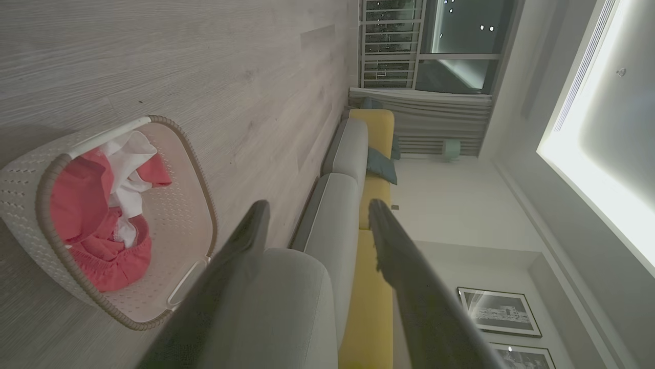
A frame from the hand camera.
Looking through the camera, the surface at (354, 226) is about 1657 millimetres away.
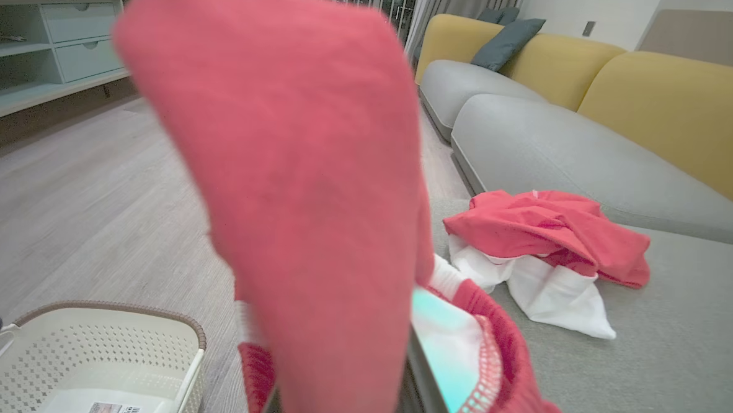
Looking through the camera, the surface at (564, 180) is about 793 millimetres away.
